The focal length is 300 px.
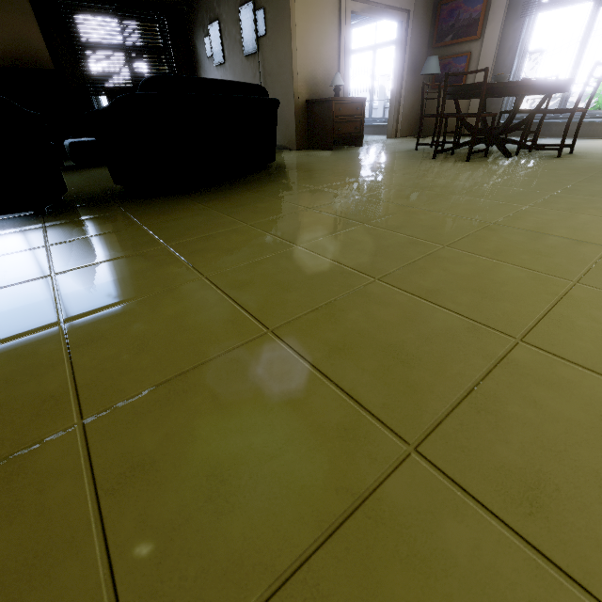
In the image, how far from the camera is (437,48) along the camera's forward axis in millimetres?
6668

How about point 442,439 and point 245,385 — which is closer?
point 442,439

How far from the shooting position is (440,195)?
2.29 metres

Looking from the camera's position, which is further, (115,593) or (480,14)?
(480,14)

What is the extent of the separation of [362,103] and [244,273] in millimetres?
5598

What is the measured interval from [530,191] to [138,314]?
9.00 ft

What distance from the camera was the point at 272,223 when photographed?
186cm

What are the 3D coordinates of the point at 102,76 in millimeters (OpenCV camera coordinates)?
(-4289, -4859, 6520)

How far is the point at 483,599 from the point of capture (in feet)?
1.31

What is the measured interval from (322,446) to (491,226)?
1.61 m

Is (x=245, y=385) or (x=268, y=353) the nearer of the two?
(x=245, y=385)

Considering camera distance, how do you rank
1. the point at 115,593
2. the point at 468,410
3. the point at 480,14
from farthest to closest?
the point at 480,14 → the point at 468,410 → the point at 115,593

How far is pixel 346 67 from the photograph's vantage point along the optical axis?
5707mm

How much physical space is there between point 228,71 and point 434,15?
4618 mm

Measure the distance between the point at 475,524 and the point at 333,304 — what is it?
26.8 inches

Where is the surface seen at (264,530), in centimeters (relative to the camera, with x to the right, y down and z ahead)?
(-6, 36, 48)

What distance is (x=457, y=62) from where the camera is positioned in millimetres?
6441

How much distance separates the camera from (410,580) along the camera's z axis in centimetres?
42

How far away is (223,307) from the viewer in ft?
3.46

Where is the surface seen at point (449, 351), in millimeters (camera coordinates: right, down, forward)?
(400, 136, 813)

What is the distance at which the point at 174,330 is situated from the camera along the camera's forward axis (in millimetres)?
948

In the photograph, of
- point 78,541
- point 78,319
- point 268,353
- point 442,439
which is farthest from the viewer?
point 78,319

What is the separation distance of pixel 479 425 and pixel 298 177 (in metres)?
3.08
